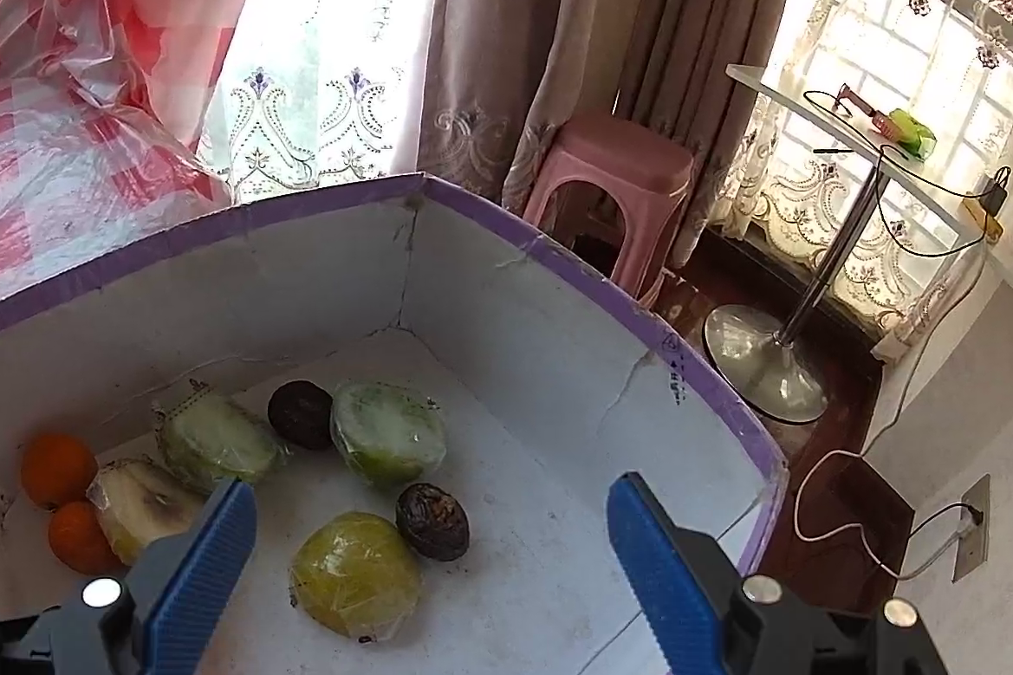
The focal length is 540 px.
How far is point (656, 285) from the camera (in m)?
1.209
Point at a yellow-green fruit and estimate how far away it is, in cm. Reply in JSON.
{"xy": [356, 578], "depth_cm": 21.2}
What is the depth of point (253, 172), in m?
1.074
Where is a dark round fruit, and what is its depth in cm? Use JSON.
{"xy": [433, 523], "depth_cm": 23.5}
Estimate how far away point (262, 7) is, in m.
0.817
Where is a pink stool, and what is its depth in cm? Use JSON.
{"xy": [640, 167], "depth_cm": 93.4}
